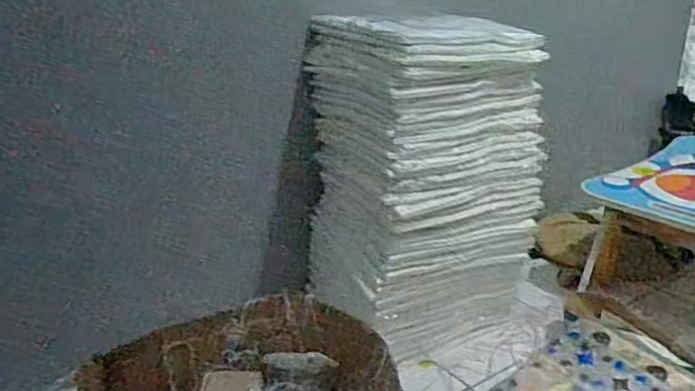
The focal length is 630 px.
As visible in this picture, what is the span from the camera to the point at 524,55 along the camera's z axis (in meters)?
1.091

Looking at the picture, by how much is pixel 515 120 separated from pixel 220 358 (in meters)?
0.653

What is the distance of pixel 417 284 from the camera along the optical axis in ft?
3.654

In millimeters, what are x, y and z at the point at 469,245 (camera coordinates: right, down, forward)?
(224, 93, 1148)

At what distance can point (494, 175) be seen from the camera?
1.107m

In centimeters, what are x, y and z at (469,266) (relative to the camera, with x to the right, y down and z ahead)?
(22.8, 13.3, 116.7)

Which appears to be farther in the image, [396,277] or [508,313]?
[508,313]

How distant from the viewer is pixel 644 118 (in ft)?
6.533

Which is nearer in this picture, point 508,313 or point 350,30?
point 350,30

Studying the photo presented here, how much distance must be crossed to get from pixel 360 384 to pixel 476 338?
54.5 centimetres

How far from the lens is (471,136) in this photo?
3.504 ft

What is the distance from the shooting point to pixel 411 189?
103.8 cm

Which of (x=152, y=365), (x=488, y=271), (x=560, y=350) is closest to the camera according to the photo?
(x=560, y=350)

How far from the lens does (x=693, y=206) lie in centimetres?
123.3

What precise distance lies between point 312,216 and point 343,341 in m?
0.517

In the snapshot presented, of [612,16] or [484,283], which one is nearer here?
[484,283]

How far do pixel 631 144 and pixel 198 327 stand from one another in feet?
5.514

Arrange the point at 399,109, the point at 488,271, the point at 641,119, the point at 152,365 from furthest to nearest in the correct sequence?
the point at 641,119 > the point at 488,271 > the point at 399,109 > the point at 152,365

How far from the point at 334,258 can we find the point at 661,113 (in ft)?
4.279

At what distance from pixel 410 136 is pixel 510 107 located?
20.9 centimetres

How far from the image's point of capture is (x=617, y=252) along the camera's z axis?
1.389m

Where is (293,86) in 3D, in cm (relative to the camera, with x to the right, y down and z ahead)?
(-10.2, -20.5, 117.6)

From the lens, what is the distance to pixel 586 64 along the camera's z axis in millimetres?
1821
